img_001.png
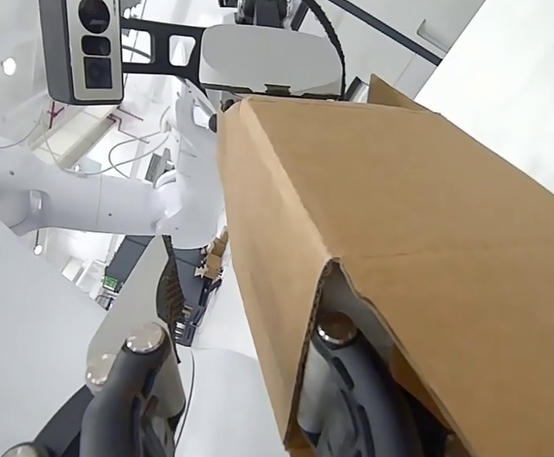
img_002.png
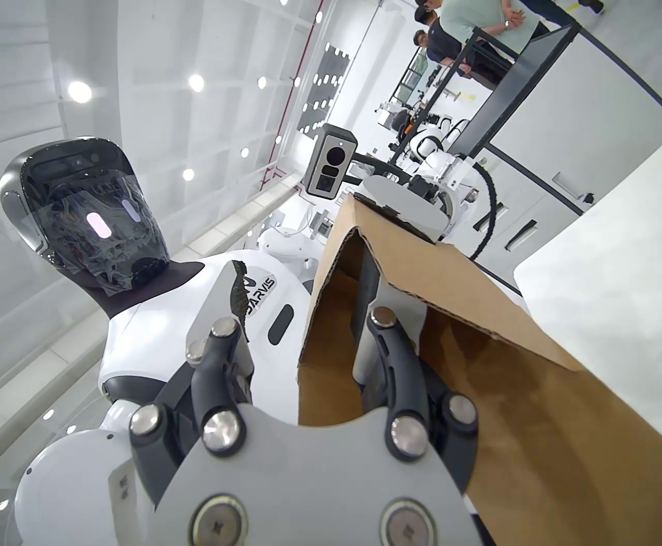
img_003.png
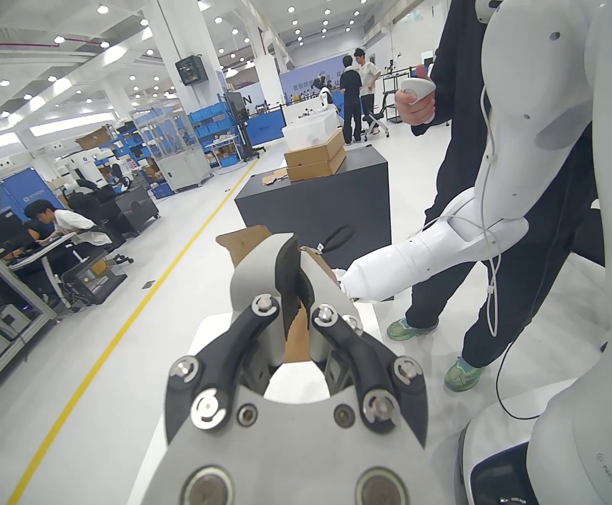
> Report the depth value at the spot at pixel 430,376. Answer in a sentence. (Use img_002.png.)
Measured from the camera, the spot at pixel 430,376 is 3.1 in away.
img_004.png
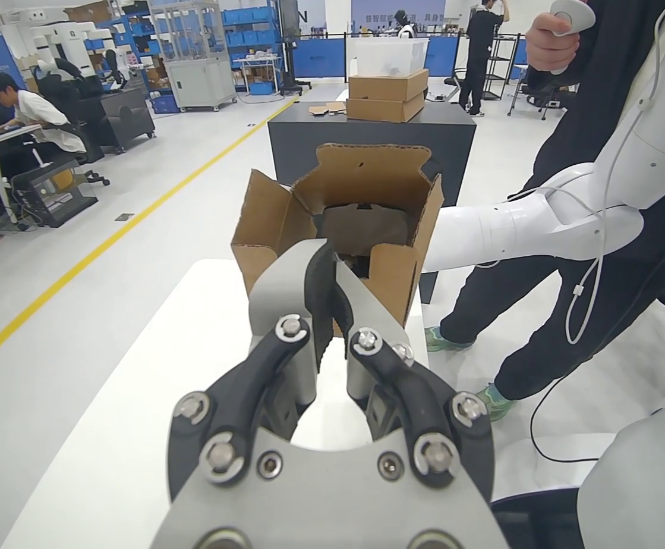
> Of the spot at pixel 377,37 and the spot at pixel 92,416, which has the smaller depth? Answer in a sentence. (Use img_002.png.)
Comparing the spot at pixel 377,37 and the spot at pixel 92,416, the smaller distance from the camera belongs to the spot at pixel 92,416.
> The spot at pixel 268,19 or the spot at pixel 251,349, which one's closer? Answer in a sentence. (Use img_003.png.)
Between the spot at pixel 251,349 and the spot at pixel 268,19, the lens is nearest to the spot at pixel 251,349.
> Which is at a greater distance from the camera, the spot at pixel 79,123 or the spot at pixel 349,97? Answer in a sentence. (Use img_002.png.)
Of the spot at pixel 79,123 and the spot at pixel 349,97, the camera is farther from the spot at pixel 349,97.
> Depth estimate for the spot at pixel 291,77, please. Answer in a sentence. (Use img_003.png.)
The spot at pixel 291,77 appears at a camera distance of 243.6 in.
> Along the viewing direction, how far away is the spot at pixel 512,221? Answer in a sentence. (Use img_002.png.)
The spot at pixel 512,221 sits 35.8 in from the camera.
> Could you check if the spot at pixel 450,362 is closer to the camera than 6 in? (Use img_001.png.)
yep
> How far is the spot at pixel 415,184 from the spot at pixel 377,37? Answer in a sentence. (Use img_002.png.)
The direct distance between the spot at pixel 415,184 and the spot at pixel 377,37 works out to 292.6 in.
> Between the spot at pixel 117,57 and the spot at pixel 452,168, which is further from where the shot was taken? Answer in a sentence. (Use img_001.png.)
Of the pair the spot at pixel 452,168 and the spot at pixel 117,57, the one farther out is the spot at pixel 117,57.
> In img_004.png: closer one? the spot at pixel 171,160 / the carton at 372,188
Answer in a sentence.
Looking at the spot at pixel 171,160 and the carton at 372,188, what sits nearer the lens is the carton at 372,188.
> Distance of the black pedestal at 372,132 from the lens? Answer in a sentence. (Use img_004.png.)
Along the camera's viewing axis, the black pedestal at 372,132 is 38.0 in out.
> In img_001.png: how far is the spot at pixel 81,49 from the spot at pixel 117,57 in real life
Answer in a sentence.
As the crow flies, the spot at pixel 117,57 to the spot at pixel 81,49 is 0.8 in.
